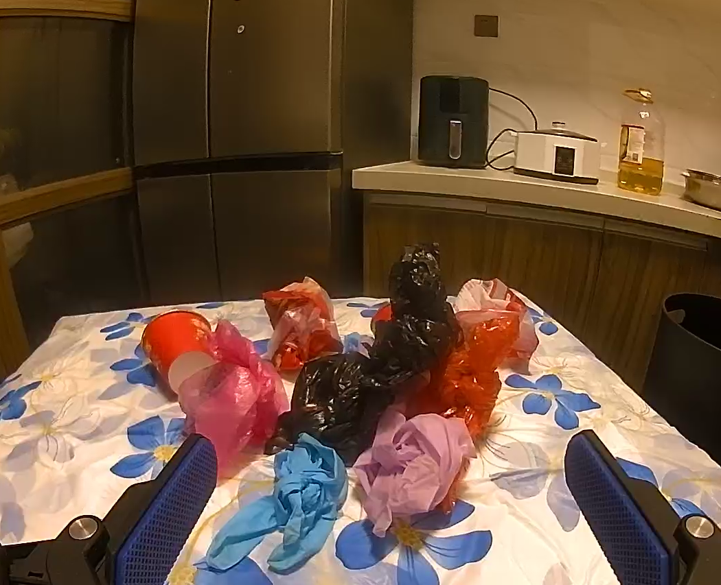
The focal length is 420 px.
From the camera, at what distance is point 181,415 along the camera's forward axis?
0.351 metres

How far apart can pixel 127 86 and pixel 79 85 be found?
0.176m

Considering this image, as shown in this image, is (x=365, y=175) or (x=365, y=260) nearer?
(x=365, y=175)

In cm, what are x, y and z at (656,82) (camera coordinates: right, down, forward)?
(103.2, -78.1, 110.4)

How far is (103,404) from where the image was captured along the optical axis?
0.349 meters

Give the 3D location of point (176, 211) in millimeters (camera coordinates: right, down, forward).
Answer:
(-542, -244, 1156)

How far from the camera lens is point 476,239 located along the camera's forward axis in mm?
1013

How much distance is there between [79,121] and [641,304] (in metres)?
1.710

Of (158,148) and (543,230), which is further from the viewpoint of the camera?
(158,148)

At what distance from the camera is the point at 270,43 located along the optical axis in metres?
0.887

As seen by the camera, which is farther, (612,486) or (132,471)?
(132,471)

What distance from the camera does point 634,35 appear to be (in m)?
1.076

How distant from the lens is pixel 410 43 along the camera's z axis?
4.420ft

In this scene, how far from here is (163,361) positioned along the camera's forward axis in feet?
1.210

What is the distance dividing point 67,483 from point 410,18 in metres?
1.615

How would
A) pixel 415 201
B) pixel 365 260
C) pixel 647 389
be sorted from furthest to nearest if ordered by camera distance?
pixel 365 260, pixel 415 201, pixel 647 389

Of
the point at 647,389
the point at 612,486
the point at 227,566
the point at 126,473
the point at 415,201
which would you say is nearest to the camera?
the point at 612,486

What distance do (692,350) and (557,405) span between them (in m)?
0.173

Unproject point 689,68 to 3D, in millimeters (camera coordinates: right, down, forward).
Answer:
(1157, -848, 1027)

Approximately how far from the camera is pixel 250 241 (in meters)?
1.091

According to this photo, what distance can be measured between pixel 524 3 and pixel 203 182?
1.256 metres

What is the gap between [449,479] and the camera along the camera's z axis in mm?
236

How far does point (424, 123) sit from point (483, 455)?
1.166 metres
